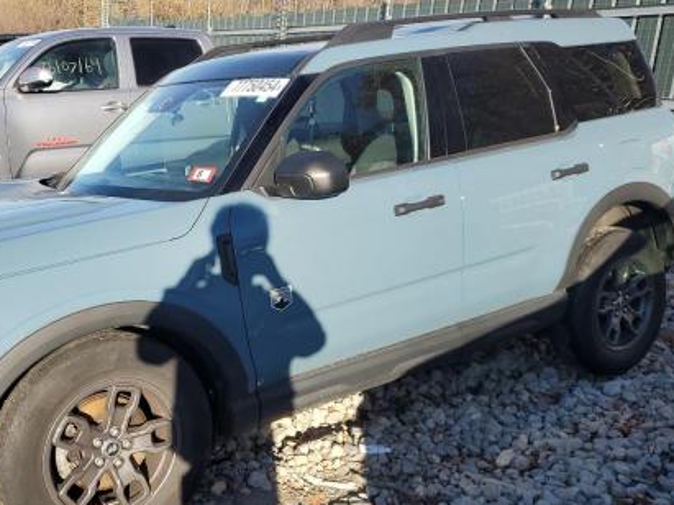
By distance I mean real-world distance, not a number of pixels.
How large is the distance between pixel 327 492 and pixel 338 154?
58.6 inches

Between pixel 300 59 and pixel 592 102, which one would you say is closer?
pixel 300 59

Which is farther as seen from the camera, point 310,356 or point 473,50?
point 473,50

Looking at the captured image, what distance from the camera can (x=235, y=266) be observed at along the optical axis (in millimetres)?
2862

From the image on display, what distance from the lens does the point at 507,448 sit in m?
3.75

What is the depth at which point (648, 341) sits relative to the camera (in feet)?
15.1

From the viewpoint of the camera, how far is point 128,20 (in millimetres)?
22518

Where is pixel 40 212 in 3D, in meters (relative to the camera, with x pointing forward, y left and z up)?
(2.88, 1.17, 0.16)

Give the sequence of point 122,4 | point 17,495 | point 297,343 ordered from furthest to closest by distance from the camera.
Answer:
1. point 122,4
2. point 297,343
3. point 17,495

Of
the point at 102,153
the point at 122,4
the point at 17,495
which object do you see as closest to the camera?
the point at 17,495

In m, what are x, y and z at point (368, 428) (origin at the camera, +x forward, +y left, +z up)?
(3.85, -0.16, -0.90)

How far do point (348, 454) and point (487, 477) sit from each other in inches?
25.4

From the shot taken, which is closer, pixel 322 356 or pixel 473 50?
pixel 322 356

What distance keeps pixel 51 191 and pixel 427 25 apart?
6.76 ft

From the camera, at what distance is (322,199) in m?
3.06

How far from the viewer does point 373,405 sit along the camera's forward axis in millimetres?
4086

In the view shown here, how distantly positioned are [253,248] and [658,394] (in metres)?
2.69

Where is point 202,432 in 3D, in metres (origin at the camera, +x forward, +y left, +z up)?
(2.89, 0.53, -0.70)

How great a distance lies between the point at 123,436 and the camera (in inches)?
106

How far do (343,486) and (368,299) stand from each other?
2.82ft

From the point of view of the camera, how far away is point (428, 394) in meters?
4.25

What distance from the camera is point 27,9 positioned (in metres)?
31.0

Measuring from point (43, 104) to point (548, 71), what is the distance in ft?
15.3
